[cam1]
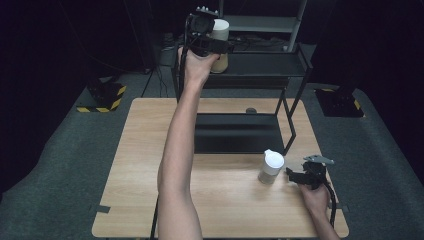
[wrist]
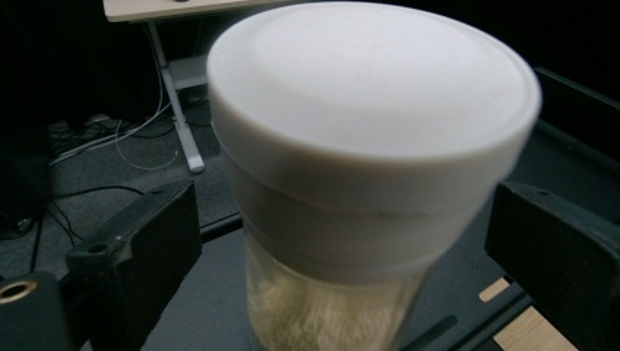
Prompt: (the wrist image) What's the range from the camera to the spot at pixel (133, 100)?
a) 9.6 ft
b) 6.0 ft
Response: b)

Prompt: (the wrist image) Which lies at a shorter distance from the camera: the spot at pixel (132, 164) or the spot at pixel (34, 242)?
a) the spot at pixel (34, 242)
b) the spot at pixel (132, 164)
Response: a)

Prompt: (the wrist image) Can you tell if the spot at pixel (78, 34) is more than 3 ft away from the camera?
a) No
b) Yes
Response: b)

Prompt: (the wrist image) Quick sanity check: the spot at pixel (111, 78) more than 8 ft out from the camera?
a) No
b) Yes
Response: a)

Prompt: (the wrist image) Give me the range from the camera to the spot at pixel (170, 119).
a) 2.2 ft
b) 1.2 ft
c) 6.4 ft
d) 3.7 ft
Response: c)

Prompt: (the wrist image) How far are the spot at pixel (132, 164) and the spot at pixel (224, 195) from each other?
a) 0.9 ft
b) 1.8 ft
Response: b)

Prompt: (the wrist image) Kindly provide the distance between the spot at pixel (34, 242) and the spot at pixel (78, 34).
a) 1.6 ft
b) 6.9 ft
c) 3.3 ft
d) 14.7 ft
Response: c)

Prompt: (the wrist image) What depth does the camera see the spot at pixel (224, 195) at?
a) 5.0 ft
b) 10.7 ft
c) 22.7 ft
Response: a)

